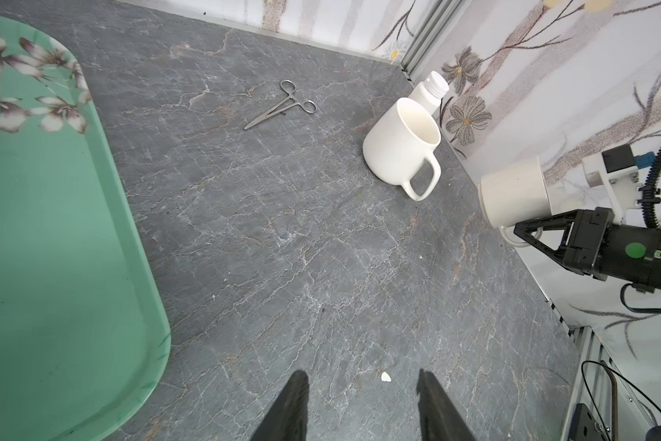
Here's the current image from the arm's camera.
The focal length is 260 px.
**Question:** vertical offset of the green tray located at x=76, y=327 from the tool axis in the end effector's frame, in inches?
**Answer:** Down 1.5 inches

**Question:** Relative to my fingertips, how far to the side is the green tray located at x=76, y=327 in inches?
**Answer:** Left 7.2 inches

